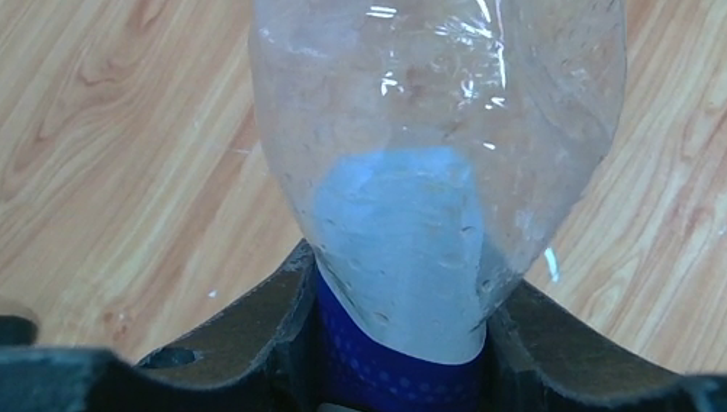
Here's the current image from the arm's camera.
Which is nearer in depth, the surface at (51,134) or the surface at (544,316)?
the surface at (544,316)

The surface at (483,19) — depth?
68 millimeters

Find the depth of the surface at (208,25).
340 millimeters

